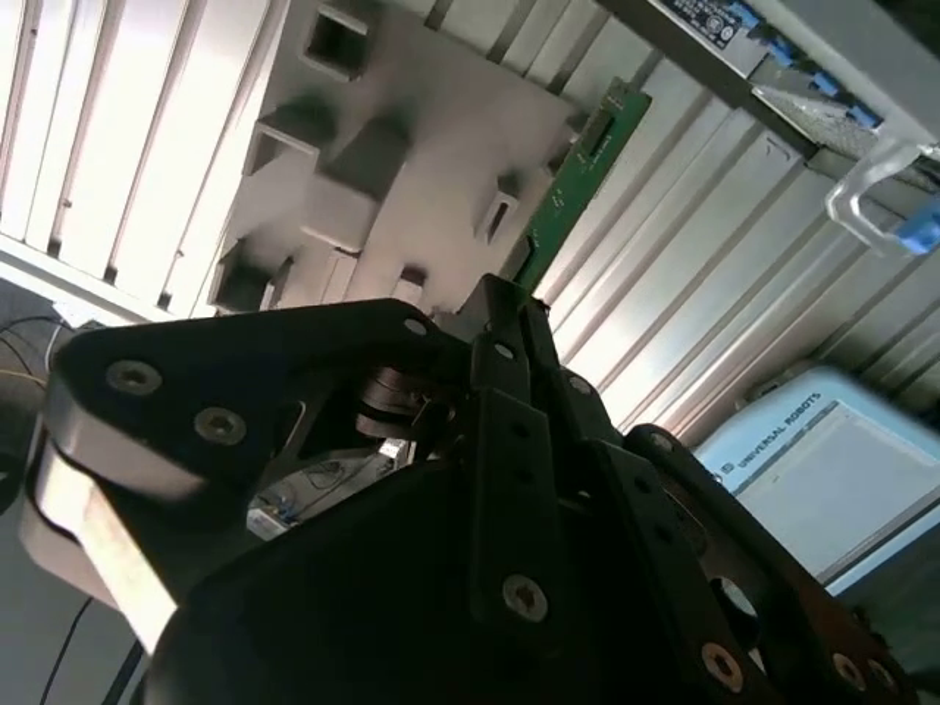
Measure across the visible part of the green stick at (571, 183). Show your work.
Physical size: about 1.2 cm
Opposite edges: (557, 174), (592, 196)
Size in the image = sqrt((592 - 557)^2 + (196 - 174)^2) = 41 px
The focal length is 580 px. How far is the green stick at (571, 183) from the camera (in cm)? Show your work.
Depth = focal length * physical size / size in the image = 580 * 1.2 / 41 = 17.0 cm
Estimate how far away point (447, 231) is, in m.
0.39
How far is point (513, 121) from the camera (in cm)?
35.2
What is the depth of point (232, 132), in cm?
36.4
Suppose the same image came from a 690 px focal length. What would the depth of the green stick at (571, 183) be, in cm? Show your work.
Depth = focal length * physical size / size in the image = 690 * 1.2 / 41 = 20.2 cm
